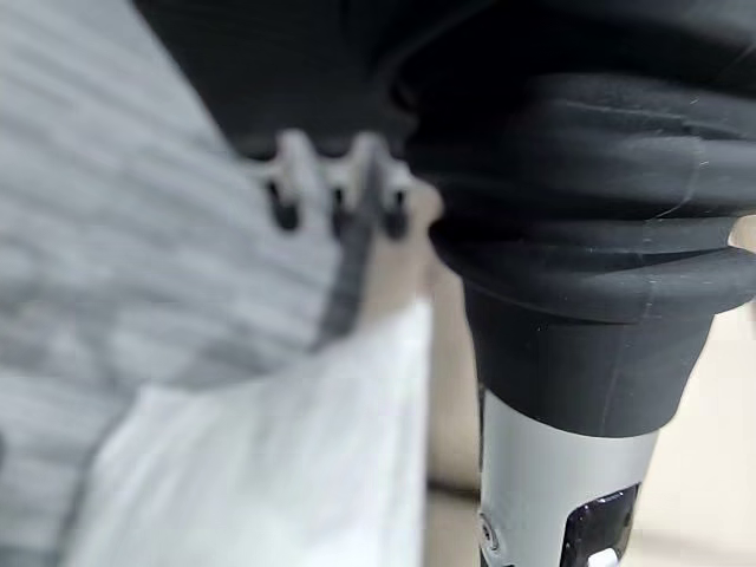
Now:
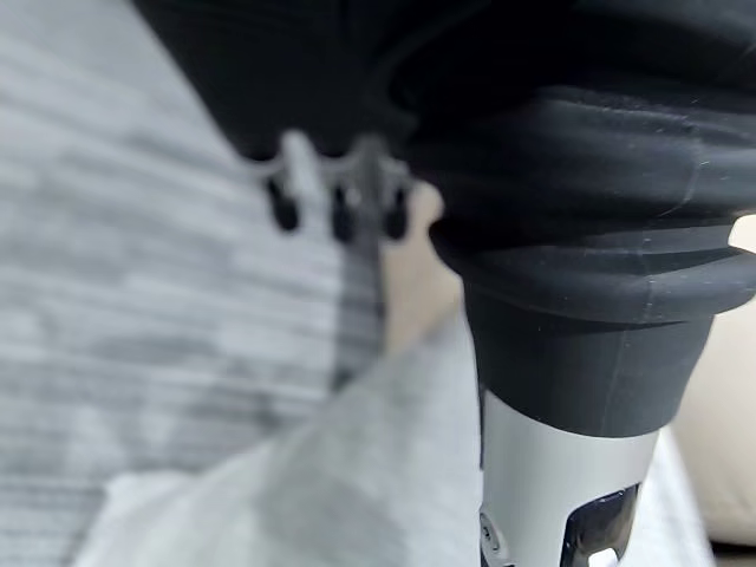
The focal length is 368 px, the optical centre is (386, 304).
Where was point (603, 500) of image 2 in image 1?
on the gripper
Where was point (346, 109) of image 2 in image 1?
on the gripper
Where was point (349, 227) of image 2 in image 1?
on the gripper
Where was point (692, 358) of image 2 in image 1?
on the gripper
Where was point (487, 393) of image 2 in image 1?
on the gripper
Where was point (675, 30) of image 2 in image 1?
on the gripper
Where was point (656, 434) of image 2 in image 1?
on the gripper
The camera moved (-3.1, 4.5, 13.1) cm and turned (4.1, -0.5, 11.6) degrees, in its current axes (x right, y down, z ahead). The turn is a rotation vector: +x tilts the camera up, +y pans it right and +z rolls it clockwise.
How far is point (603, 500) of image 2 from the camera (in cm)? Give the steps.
In image 1: it moves with the camera, so can't triangulate
Estimated depth ≈ 8.6 cm
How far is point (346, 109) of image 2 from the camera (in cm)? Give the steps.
In image 1: it moves with the camera, so can't triangulate
Estimated depth ≈ 8.6 cm
